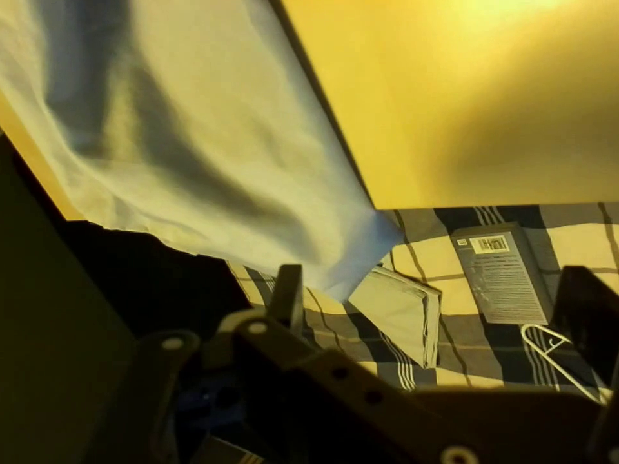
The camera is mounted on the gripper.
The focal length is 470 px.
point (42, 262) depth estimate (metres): 2.424
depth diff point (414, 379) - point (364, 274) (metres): 0.790
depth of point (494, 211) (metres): 0.684
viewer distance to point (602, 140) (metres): 0.148
